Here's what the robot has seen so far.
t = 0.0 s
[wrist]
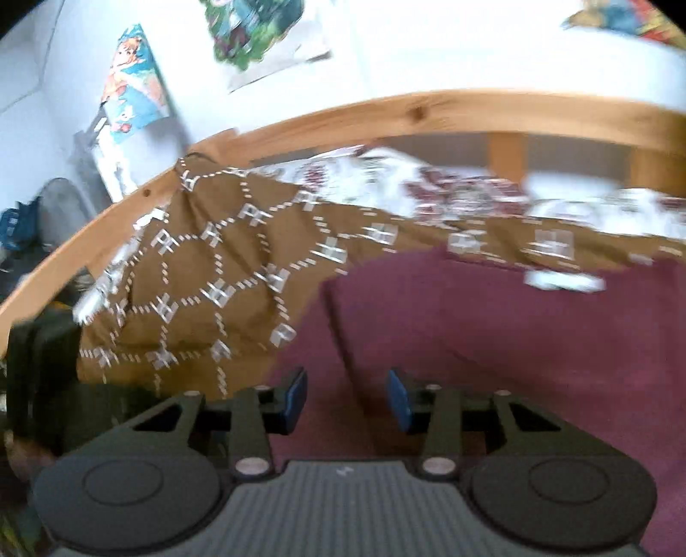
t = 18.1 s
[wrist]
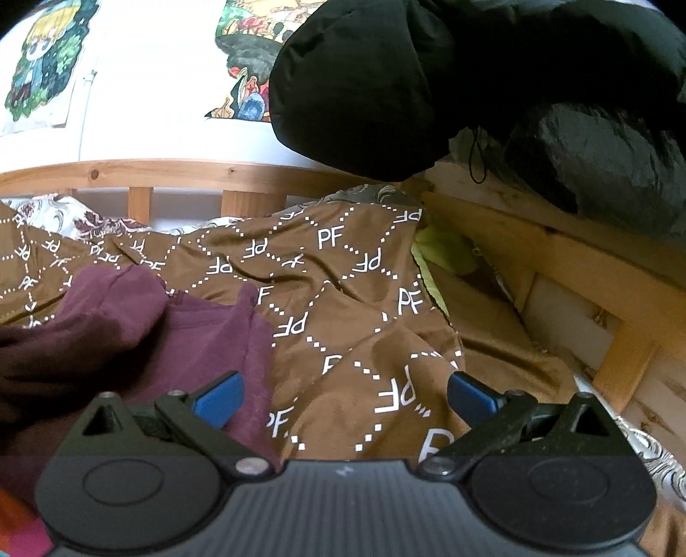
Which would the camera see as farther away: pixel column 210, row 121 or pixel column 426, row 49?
pixel column 210, row 121
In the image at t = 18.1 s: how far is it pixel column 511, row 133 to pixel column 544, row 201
about 10.1 centimetres
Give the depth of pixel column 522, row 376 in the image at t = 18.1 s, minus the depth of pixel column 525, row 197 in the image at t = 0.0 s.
-7.5 centimetres
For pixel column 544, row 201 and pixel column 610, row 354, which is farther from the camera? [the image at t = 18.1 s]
pixel column 544, row 201
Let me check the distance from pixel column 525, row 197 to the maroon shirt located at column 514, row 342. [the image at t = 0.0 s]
about 21.0 centimetres
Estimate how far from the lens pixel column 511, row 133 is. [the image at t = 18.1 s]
about 27.2 centimetres
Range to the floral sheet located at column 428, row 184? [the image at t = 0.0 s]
about 38.2 centimetres
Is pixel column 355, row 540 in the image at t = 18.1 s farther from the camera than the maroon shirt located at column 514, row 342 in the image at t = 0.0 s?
no
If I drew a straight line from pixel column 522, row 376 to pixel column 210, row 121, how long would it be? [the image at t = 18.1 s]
about 66.6 centimetres
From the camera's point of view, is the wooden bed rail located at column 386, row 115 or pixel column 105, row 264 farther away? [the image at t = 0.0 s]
pixel column 105, row 264
